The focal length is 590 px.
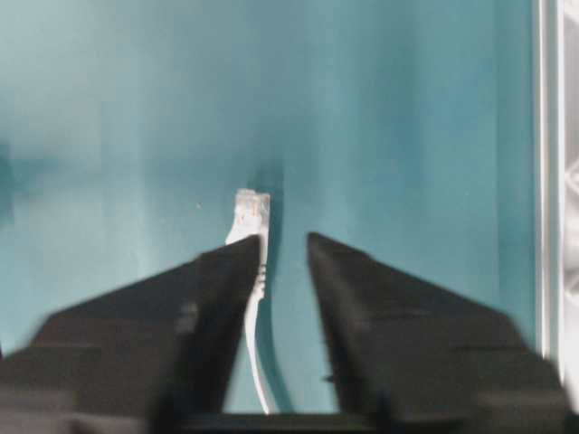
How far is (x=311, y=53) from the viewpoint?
20.5 centimetres

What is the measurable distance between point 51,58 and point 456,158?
0.501 ft

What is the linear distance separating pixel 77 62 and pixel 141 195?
55 millimetres

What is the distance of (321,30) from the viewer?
0.668ft

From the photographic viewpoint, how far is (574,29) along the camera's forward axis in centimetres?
16.2

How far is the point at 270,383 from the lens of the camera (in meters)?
0.218

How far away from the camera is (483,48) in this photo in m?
0.195

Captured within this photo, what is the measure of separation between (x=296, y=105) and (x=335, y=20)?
3.2cm

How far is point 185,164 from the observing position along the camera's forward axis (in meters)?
0.215

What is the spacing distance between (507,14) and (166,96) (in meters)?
0.120

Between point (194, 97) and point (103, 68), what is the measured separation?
0.037 m

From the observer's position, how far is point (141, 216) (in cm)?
21.9

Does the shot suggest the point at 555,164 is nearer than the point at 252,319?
Yes

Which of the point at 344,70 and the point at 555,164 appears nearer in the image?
the point at 555,164

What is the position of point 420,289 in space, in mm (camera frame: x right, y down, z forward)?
(23, 11, 101)

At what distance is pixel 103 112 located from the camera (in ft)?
0.716

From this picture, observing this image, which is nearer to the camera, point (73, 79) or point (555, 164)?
point (555, 164)

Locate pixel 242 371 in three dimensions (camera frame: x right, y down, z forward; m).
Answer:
(-0.016, 0.054, 0.218)

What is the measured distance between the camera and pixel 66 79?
0.220 m

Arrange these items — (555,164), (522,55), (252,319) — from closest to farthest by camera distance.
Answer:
(555,164), (522,55), (252,319)

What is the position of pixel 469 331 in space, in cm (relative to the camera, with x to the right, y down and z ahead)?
(2.6, 1.5, 8.4)

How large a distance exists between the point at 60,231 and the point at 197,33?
0.298 feet

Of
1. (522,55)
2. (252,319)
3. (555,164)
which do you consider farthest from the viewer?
(252,319)
